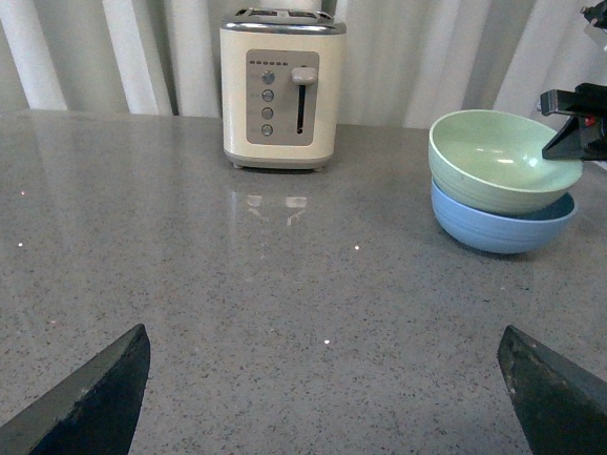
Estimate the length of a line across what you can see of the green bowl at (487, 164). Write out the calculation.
True size ≈ 13.8 cm
Edges: (428, 145), (575, 182)
Apparent size = √((575 - 428)² + (182 - 145)²) = 152 px
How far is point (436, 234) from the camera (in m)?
0.445
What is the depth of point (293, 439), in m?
0.237
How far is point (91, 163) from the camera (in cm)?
59.0
